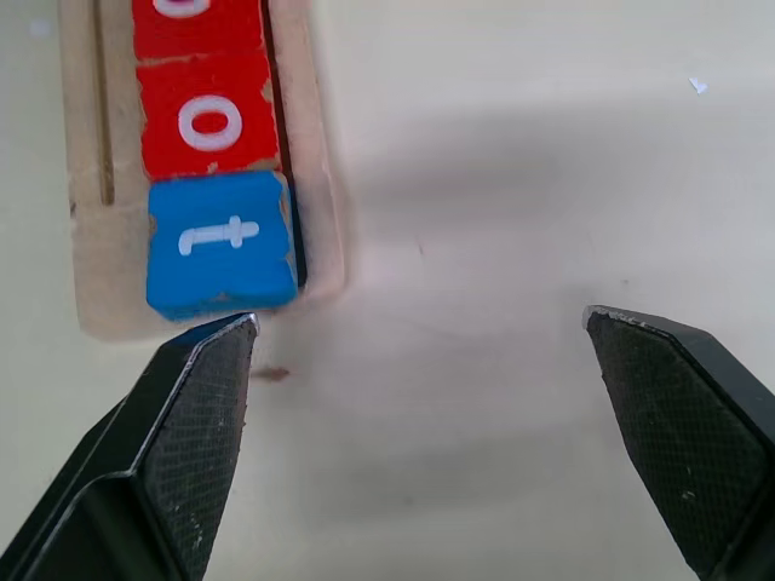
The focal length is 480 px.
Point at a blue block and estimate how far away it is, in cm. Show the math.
Position in the image: (222, 254)
Edges: (149, 251), (292, 238)
Size in the image = √((292 − 149)² + (251 − 238)²) = 144 px
Physical size ≈ 3.1 cm
Distance = focal length × physical size ÷ size in the image = 480 × 3.1 ÷ 144 = 10.3 cm
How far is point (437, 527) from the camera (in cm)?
10.7
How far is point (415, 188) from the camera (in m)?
0.127
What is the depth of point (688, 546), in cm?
7.0
